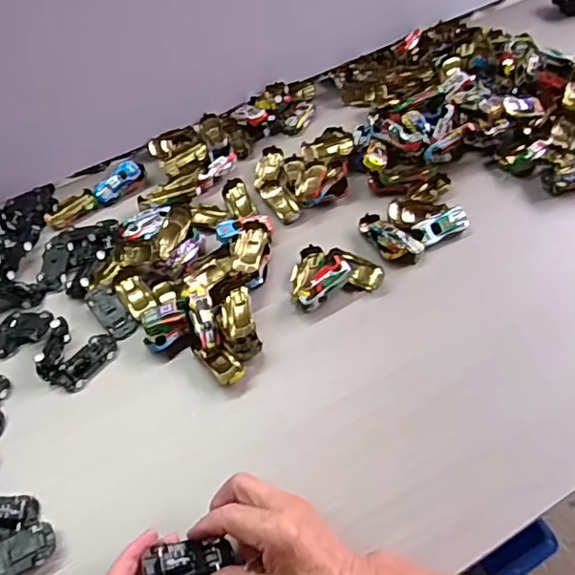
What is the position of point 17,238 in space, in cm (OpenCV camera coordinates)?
(-31.6, -5.8, 61.7)

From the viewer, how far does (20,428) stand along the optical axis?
491 millimetres

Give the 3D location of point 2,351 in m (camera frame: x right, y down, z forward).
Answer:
(-0.289, 0.065, 0.535)

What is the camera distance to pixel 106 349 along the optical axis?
53.2cm

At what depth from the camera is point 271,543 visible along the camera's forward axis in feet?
1.165

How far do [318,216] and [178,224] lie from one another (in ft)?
0.530

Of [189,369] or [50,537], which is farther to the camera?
[189,369]

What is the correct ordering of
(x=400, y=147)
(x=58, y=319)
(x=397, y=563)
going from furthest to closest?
(x=400, y=147) → (x=58, y=319) → (x=397, y=563)

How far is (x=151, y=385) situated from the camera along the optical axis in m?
0.510

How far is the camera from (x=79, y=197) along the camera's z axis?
0.656 metres

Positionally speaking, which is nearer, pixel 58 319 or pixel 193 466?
pixel 193 466

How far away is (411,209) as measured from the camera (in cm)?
61.2

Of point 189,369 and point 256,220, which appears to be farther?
point 256,220

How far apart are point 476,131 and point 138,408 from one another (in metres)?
0.483

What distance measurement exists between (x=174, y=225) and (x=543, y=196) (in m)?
0.418

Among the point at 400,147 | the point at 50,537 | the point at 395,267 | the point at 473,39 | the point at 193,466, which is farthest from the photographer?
the point at 473,39

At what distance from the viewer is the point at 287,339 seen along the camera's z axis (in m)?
0.541

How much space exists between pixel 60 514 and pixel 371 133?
0.523 m

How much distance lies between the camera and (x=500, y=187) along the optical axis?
24.79 inches

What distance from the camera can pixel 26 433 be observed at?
48.9 cm

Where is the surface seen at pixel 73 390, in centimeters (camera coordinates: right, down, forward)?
(-20.5, 9.7, 51.0)

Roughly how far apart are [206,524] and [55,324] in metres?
0.256

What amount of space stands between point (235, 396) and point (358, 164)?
12.50 inches
